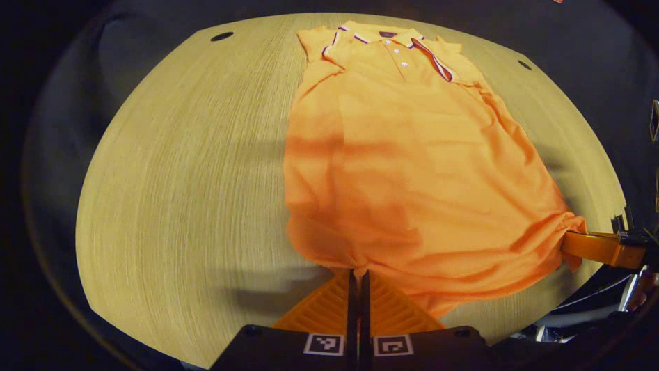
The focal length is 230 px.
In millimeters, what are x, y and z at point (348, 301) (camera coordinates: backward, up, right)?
(-108, -73, 9)

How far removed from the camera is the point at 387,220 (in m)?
0.17

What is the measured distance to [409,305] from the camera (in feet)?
0.32

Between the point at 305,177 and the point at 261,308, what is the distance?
0.13 m

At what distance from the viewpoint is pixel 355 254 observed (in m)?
0.16

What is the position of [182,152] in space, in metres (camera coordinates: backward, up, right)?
(-0.210, 0.040, -0.168)

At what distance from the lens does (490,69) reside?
1.004 feet

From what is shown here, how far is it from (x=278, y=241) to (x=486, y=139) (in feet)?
0.85

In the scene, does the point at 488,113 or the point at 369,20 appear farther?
the point at 369,20

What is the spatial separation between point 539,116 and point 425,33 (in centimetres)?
33.0

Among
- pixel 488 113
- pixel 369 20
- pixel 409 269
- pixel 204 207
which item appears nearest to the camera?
pixel 409 269

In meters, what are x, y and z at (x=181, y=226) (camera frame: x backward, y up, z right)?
(-0.172, -0.043, -0.140)

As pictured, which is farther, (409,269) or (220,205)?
(220,205)

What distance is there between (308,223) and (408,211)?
0.08 meters

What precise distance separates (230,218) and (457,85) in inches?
13.51

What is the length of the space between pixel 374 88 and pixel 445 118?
94 millimetres

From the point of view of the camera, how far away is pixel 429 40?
0.32m

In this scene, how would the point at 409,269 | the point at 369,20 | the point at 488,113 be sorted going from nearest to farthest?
the point at 409,269 < the point at 488,113 < the point at 369,20

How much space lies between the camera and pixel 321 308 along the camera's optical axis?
101 mm

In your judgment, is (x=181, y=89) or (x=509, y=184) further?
(x=181, y=89)

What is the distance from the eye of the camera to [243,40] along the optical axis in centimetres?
34.0

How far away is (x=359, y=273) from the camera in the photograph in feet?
0.49

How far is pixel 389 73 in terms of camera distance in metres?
0.26
